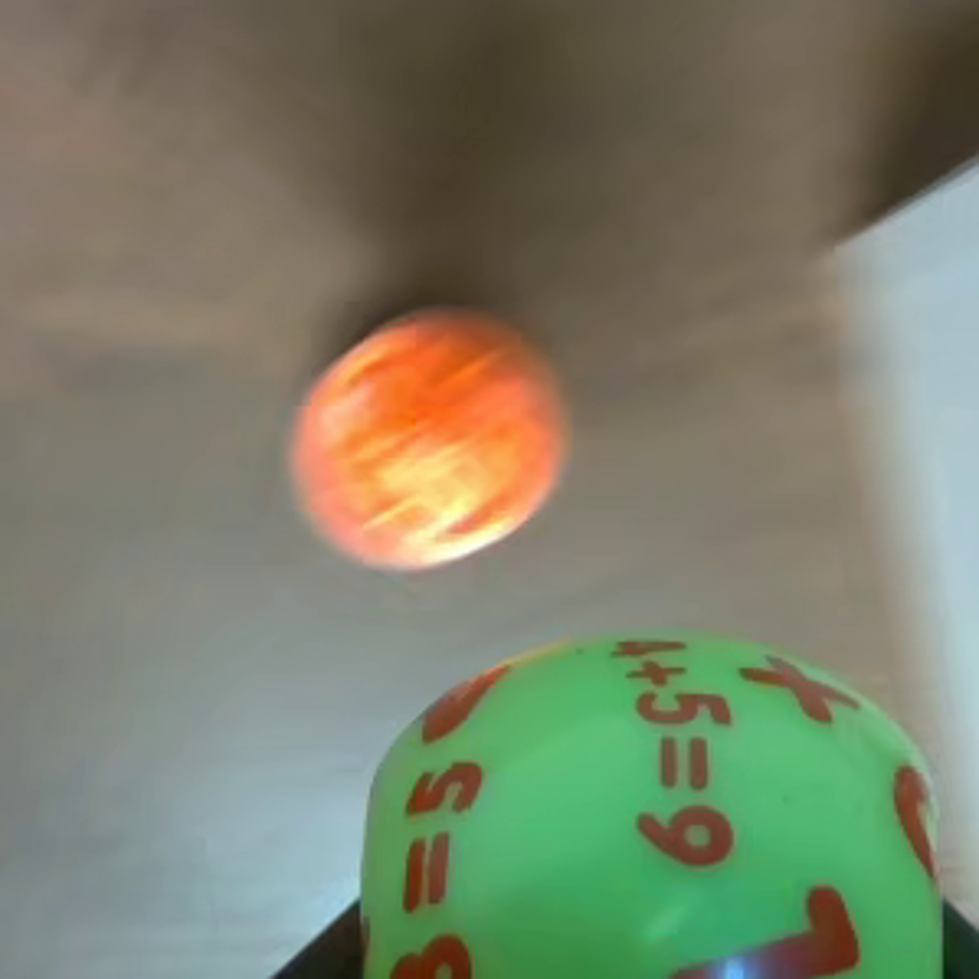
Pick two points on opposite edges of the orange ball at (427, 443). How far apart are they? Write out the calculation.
Physical size ≈ 5.1 cm
Opposite edges: (374, 336), (481, 550)
Size in pixels = sqrt((481 - 374)^2 + (550 - 336)^2) = 239 px
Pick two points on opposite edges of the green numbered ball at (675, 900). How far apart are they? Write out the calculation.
Physical size ≈ 4.3 cm
Opposite edges: (361, 900), (938, 900)
Size in pixels = 938 - 361 = 577 px
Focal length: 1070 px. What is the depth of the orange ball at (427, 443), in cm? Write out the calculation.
Depth = focal length * physical size / size in pixels = 1070 * 5.1 / 239 = 22.8 cm
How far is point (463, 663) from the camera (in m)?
0.262
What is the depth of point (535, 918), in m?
0.070
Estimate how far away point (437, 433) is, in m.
0.228
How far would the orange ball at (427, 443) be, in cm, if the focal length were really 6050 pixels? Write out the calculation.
Depth = focal length * physical size / size in pixels = 6050 * 5.1 / 239 = 129.1 cm
